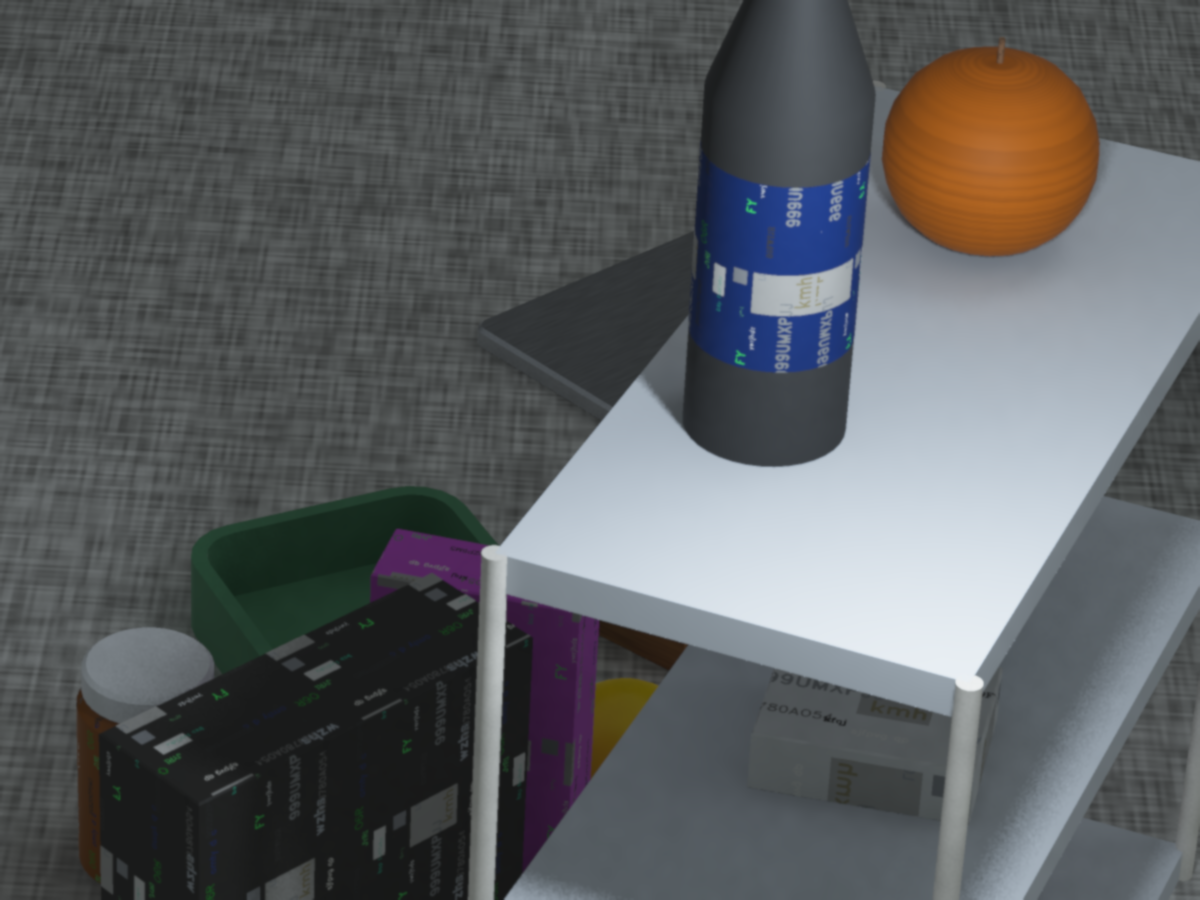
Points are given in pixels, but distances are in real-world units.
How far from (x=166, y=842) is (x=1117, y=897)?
1.547 feet

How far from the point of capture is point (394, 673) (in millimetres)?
1784

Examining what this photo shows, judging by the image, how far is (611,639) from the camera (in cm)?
216.8

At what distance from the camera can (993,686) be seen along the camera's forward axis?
1788mm

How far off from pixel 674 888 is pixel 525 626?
0.193 m

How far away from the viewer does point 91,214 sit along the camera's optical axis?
249.1 centimetres

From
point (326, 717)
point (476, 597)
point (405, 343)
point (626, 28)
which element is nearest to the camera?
point (326, 717)

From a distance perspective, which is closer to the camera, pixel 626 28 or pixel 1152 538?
pixel 1152 538

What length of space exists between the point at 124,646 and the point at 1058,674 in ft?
1.331

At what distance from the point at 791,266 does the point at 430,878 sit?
35.2cm

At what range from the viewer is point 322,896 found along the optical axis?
1.785m

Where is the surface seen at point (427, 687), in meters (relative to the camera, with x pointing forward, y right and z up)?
(1.777, -0.067, -0.092)

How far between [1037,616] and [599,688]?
23.7cm

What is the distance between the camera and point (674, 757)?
1.784m

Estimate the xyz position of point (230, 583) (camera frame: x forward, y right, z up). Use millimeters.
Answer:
(2177, -175, -63)

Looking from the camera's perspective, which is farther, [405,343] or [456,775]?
[405,343]

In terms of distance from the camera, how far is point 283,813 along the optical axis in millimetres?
1745

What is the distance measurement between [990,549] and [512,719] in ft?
0.926

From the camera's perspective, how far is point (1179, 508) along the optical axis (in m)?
2.292

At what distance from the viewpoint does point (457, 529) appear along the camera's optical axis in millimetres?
2188

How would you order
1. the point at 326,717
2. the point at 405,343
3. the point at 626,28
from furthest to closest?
1. the point at 626,28
2. the point at 405,343
3. the point at 326,717

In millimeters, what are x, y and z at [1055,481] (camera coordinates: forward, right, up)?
(1651, 164, -11)
